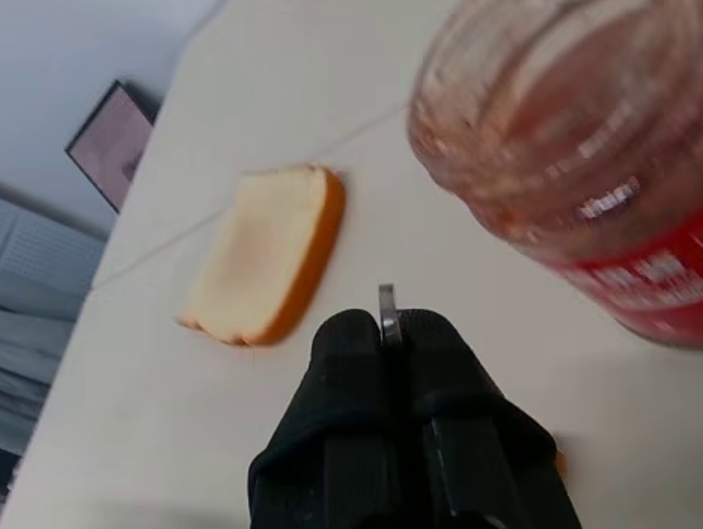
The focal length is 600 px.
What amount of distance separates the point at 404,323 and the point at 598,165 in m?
0.042

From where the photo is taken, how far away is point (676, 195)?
0.325ft

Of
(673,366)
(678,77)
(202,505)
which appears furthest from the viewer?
(202,505)

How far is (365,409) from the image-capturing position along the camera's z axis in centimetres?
6.5

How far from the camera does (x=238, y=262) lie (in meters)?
0.346

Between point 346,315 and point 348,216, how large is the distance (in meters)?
0.207

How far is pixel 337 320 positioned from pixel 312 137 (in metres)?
0.293

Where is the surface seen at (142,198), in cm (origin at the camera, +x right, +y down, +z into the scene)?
(-23.6, -7.5, 66.0)

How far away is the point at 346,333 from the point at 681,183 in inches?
2.35

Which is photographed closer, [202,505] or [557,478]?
[557,478]

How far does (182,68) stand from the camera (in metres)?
0.801

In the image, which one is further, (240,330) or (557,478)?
(240,330)

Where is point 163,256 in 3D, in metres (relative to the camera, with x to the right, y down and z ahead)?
(-0.165, -0.007, 0.514)

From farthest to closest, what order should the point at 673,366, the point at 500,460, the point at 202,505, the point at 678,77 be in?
the point at 202,505
the point at 673,366
the point at 678,77
the point at 500,460

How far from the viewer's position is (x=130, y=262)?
59.2cm

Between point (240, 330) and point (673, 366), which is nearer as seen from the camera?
point (673, 366)

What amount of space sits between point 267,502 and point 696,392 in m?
0.118

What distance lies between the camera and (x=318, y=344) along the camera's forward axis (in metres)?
0.085

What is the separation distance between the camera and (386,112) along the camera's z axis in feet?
1.020

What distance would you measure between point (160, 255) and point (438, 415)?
493 millimetres

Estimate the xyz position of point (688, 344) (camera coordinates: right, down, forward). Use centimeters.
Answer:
(7.8, 1.9, 14.2)

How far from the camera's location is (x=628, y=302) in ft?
0.406

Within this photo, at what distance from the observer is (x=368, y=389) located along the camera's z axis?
0.226 ft
